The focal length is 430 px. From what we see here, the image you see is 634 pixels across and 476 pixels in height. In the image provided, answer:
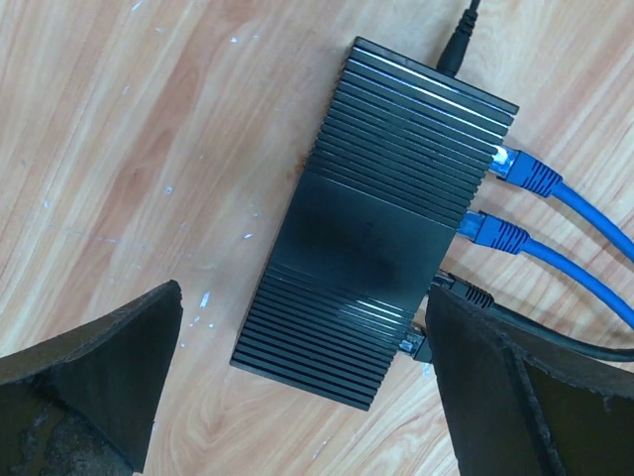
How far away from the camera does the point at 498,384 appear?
0.10 m

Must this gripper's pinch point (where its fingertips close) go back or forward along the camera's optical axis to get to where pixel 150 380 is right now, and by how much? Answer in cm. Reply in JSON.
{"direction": "back", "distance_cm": 3.2}

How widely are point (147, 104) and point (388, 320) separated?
0.14 metres

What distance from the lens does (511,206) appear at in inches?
7.65

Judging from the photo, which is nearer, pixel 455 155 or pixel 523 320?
pixel 455 155

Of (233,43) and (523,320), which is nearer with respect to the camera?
(233,43)

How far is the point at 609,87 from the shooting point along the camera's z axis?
182 mm

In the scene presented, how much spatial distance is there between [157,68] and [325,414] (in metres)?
0.18

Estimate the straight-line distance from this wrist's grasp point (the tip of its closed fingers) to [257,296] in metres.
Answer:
0.03

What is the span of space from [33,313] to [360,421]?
17.2 cm

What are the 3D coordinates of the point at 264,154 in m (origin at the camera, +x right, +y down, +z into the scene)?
(-0.023, -0.036, 0.186)

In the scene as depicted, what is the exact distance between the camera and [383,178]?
163mm

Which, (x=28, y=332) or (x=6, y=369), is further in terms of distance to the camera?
(x=28, y=332)

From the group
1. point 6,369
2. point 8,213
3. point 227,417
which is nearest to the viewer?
point 6,369

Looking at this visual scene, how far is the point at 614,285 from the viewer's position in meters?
0.21

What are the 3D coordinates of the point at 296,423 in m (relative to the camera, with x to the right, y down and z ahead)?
(-0.011, 0.097, 0.222)

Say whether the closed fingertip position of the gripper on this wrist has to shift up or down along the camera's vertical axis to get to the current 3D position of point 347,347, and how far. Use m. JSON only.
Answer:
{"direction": "down", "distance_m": 0.028}

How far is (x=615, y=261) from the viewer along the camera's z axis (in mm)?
202

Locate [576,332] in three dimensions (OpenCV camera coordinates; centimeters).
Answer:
(12.7, 4.7, 21.2)

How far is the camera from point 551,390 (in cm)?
7.5

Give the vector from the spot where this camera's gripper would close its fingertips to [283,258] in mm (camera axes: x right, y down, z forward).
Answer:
(-8, -11, 21)

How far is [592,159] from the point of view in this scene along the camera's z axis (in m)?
0.19

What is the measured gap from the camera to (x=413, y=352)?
193mm

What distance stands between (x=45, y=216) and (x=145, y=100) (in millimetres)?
71

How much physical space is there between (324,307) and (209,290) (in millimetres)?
60

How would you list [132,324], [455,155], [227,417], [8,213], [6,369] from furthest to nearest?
[227,417] → [8,213] → [455,155] → [132,324] → [6,369]

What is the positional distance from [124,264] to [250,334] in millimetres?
71
